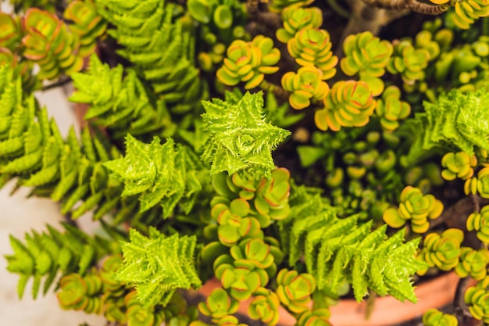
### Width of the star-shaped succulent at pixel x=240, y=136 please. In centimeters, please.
Roughly 5.1 cm.

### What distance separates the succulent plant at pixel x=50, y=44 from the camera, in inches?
Roughly 20.2 in.

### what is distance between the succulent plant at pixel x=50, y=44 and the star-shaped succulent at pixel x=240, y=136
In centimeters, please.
Roughly 19.0 cm.

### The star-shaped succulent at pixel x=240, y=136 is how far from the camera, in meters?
Roughly 0.397 m.

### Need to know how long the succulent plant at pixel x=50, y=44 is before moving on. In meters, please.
Roughly 0.054 m.

